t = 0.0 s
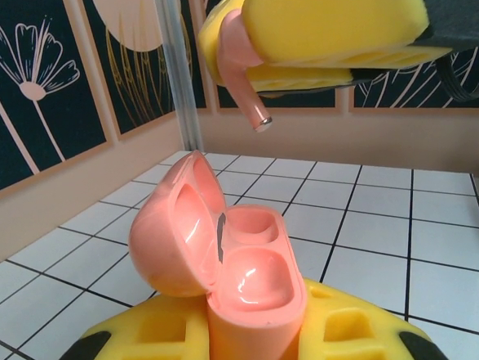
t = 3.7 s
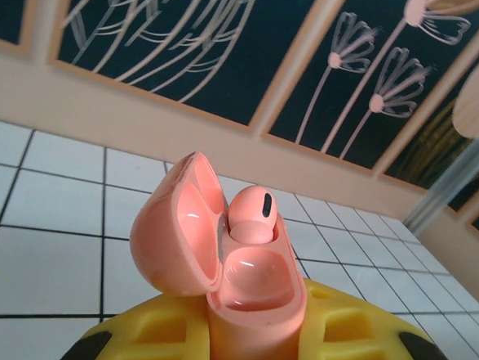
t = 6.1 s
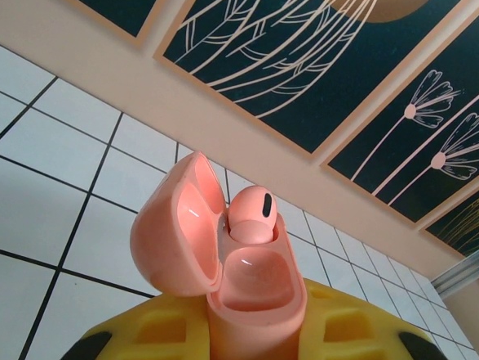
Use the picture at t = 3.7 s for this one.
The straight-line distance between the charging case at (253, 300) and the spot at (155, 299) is 23 millimetres.
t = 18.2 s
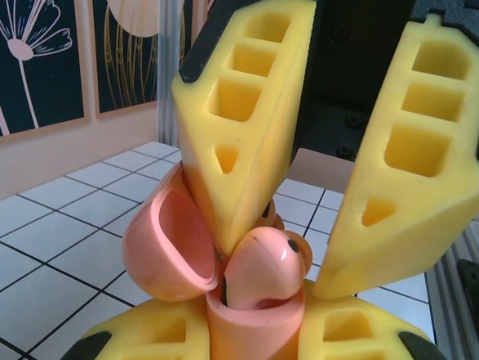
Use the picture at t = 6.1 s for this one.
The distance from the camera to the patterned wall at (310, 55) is 488 millimetres.
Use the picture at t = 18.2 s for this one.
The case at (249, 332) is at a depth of 60 millimetres.
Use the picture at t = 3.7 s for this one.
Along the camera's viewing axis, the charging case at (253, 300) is 71 millimetres out.
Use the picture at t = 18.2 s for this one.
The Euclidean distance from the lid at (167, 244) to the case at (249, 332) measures 23 millimetres.
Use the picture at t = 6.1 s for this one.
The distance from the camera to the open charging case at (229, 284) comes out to 73 millimetres.
